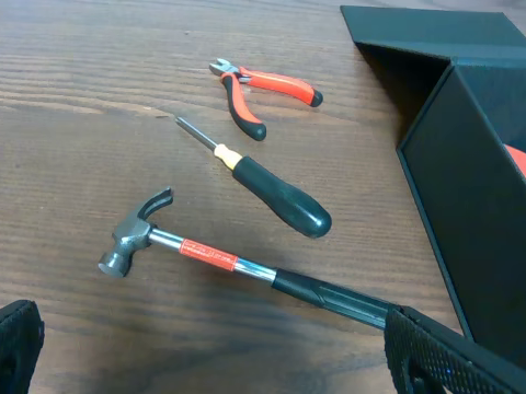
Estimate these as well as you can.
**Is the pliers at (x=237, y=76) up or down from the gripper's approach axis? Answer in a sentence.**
It's up in the gripper's frame.

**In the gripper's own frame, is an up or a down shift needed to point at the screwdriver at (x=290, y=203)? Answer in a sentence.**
It's down in the gripper's frame.

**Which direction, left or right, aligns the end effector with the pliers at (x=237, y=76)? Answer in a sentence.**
It's right for the pliers at (x=237, y=76).

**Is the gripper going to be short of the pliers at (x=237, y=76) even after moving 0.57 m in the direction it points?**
no

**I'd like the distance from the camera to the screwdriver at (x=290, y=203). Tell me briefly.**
Estimated at 0.231 m.

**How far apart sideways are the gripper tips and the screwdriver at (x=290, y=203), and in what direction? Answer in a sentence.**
I'd say 0.049 m right.

